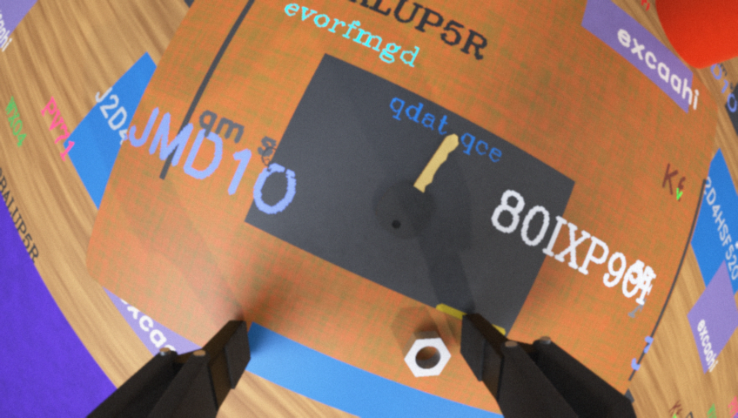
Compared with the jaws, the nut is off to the right.
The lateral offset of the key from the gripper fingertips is 0.03 m to the right.
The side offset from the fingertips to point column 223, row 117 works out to 0.06 m to the left.
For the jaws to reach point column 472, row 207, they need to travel 0.06 m to the right, 0.06 m up and 0.01 m forward.
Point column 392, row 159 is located 0.09 m from the end effector's fingertips.
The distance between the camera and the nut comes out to 0.16 m.
